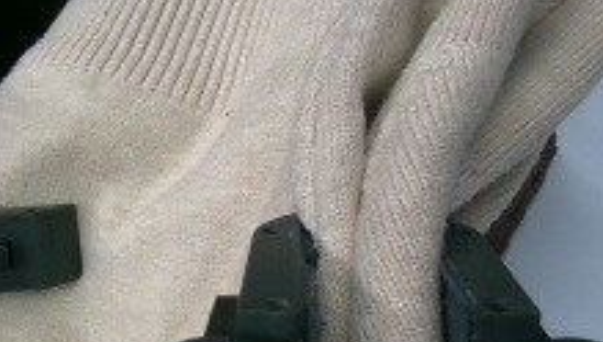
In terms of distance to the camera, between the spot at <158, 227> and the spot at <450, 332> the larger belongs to the spot at <158, 227>.
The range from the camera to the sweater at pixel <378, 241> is 89 millimeters.
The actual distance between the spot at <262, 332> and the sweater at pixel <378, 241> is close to 25 millimeters.
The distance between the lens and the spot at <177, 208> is 166 millimeters.
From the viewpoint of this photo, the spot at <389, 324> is 85 millimeters away.
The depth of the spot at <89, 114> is 175 millimeters.
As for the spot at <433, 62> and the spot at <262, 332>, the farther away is the spot at <433, 62>.
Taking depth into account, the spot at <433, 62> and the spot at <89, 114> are 113 millimeters apart.
